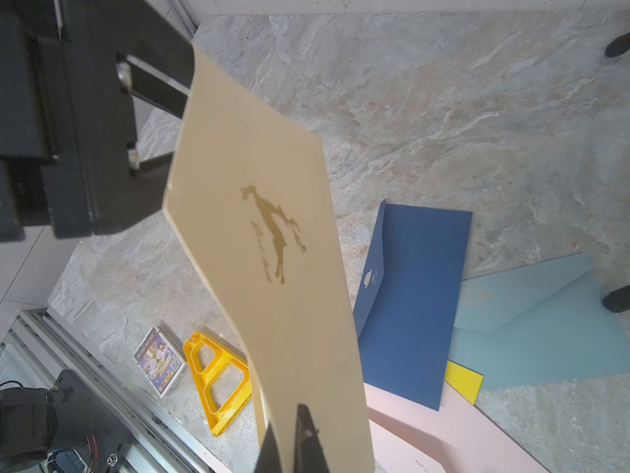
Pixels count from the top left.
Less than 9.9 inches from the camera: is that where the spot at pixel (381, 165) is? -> no
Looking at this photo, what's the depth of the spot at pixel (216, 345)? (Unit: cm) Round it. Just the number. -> 39
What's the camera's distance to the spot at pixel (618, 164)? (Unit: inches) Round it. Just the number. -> 14
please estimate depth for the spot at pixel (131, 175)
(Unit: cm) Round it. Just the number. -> 11
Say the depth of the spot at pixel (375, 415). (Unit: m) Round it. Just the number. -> 0.32
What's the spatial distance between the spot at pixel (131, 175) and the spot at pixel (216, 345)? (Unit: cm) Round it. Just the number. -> 34
